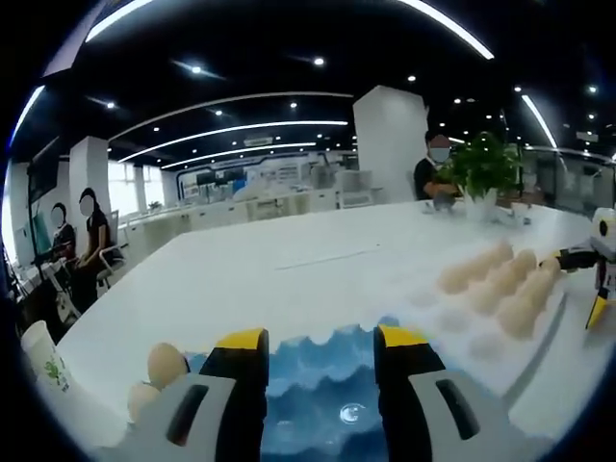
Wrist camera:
Let me check the distance from the blue egg tray at (318, 371) to the point at (364, 342). Give it in cm. Leave out the unit.
6

Guess how far the blue egg tray at (318, 371) is from the lens. Give it in cm. Leave out the unit.
12

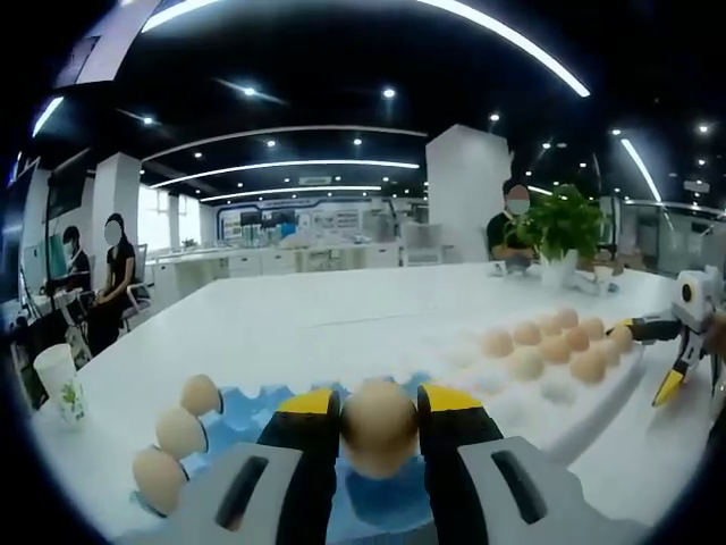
Let me check the distance from the tan egg at (379, 426) to the blue egg tray at (252, 407). Give it in cm. Leave out the unit.
14

Guess how far the blue egg tray at (252, 407) is from the lens. Give it in cm. Leave out the unit.
17

